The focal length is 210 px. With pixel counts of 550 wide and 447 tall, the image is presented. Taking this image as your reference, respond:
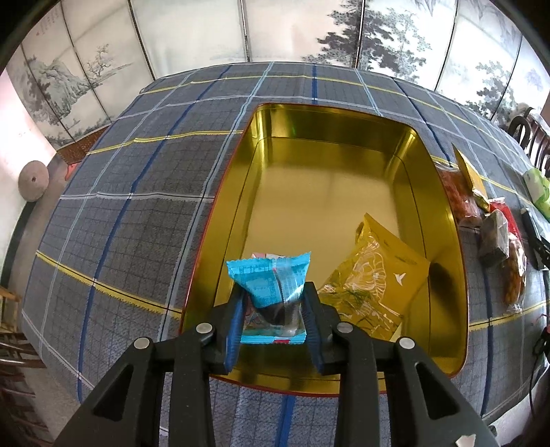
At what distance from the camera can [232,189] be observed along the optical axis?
15.9 cm

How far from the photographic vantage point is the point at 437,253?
13.6 centimetres

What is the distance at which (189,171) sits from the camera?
0.215 m

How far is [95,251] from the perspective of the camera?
173 mm

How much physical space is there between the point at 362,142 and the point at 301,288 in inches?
7.44

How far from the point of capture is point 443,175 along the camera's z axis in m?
0.185

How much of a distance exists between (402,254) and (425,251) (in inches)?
1.69

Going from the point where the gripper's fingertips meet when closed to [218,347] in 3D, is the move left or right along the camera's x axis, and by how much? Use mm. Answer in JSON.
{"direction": "left", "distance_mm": 21}

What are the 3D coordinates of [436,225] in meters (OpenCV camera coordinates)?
(0.138, -0.007, 0.142)

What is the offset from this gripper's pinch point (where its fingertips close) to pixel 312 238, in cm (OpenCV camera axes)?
(3.1, -3.1, 4.0)

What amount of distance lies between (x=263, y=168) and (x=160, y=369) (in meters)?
0.192

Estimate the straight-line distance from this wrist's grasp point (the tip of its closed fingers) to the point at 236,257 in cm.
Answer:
4.7

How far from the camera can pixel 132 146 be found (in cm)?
25.7

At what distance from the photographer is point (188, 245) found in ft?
0.567

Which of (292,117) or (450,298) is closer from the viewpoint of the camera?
(450,298)

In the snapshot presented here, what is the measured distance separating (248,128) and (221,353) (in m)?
0.172

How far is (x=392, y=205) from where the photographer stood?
183 mm

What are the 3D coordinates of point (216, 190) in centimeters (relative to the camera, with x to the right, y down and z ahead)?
(-5.7, -4.2, 20.0)

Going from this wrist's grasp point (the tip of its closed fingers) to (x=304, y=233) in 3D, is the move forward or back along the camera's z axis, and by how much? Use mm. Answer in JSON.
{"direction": "forward", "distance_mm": 42}

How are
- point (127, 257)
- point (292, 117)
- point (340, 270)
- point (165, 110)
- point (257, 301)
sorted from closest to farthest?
point (257, 301) < point (340, 270) < point (127, 257) < point (292, 117) < point (165, 110)

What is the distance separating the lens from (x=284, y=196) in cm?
19.1

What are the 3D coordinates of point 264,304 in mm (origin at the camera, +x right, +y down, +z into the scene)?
(-5, 37, 107)

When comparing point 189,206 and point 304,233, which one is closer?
point 304,233

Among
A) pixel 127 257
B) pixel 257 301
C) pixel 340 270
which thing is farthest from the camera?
pixel 127 257

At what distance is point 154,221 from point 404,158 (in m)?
0.280

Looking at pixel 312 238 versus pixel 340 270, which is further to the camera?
pixel 312 238

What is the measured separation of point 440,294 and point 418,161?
0.131 meters
